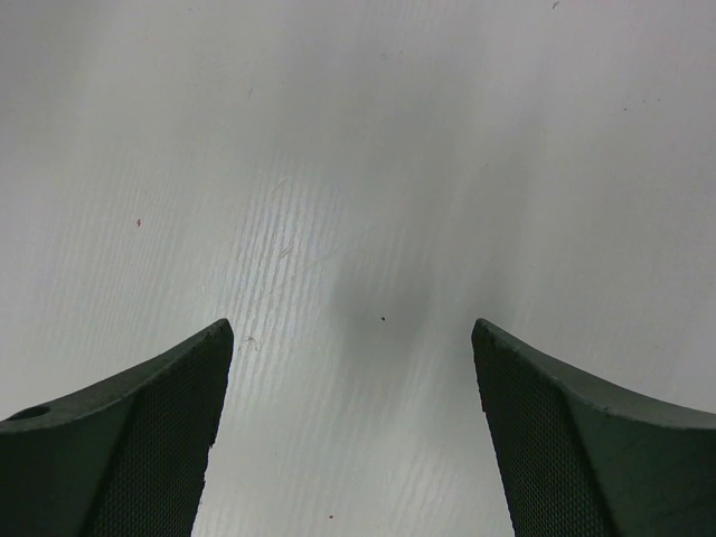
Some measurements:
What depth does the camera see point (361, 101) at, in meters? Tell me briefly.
The z-distance from the camera to point (361, 101) is 0.204 meters.
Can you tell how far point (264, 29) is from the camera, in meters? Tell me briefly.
Seen from the camera, point (264, 29) lies at a depth of 0.208 meters.
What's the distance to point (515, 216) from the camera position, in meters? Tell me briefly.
Relative to the camera, point (515, 216) sits at a depth of 0.197 meters.
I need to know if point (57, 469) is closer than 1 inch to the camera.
No.
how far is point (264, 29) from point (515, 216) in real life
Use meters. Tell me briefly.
The vector from point (515, 216) to point (264, 29) has a length of 0.148 meters.
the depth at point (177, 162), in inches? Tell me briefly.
From the viewpoint of this photo, point (177, 162) is 8.6 inches away.
